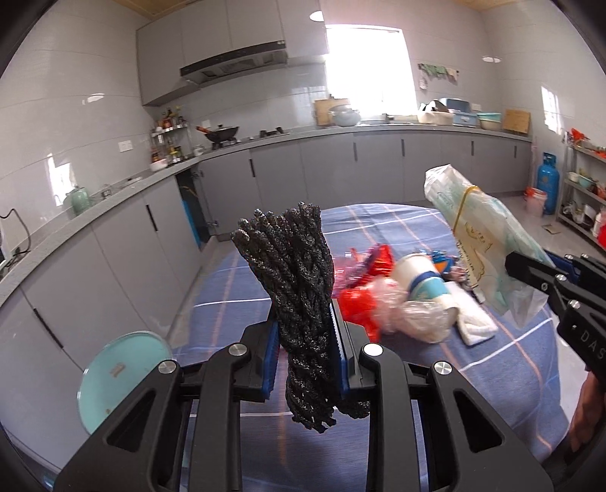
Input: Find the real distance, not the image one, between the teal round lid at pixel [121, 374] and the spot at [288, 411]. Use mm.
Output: About 363 millimeters, straight-line.
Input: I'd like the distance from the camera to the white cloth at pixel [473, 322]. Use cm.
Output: It's 21.4 centimeters away.
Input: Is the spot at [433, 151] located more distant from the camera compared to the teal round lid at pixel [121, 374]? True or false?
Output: true
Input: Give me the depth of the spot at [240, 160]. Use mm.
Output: 1674 millimeters, roughly.
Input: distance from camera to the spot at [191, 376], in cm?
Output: Looks like 6.5 centimeters.
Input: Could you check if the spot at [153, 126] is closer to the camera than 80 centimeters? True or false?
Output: false
